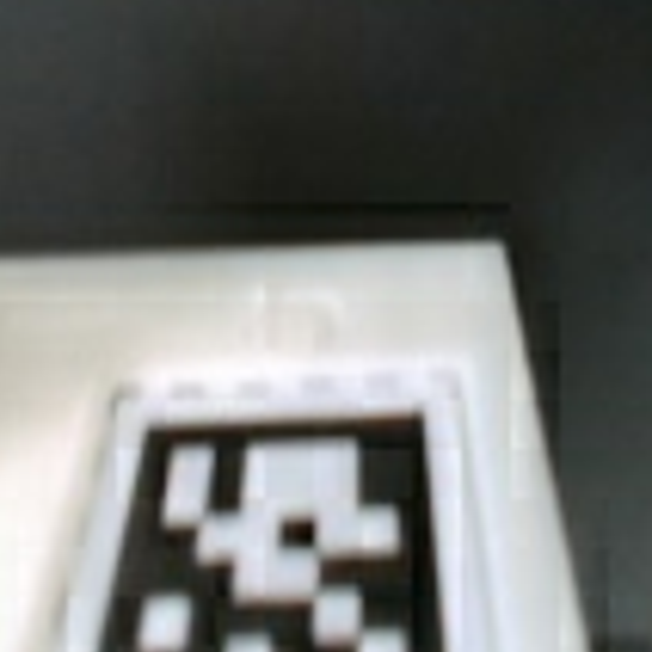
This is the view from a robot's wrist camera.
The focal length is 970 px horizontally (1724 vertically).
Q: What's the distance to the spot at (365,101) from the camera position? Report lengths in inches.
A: 3.9
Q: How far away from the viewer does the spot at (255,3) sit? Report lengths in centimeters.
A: 9.7
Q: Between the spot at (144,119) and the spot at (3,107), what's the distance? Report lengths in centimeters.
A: 1.5
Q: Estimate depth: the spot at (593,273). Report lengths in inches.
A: 3.9
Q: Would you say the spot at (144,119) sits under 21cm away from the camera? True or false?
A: True.
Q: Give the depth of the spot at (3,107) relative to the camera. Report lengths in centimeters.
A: 10.2
